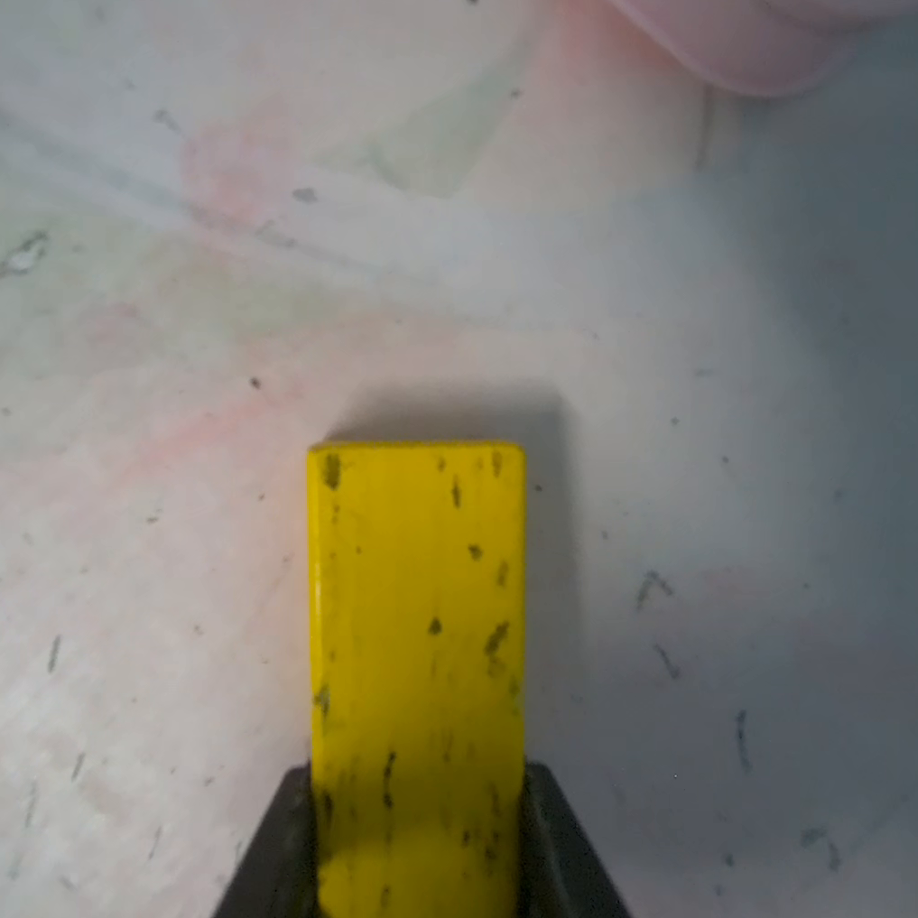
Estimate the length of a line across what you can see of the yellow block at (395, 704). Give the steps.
True span: about 2.9 cm
Opposite edges: (312, 704), (523, 704)
Span in pixels = 523 - 312 = 211 px
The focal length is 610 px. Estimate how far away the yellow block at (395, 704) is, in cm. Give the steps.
Distance from the camera = focal length * true span / span in pixels = 610 * 2.9 / 211 = 8.4 cm
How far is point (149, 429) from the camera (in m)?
0.09
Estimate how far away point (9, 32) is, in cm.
8.7
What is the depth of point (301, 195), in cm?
9.3
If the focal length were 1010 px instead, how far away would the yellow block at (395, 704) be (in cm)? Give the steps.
Distance from the camera = focal length * true span / span in pixels = 1010 * 2.9 / 211 = 13.9 cm
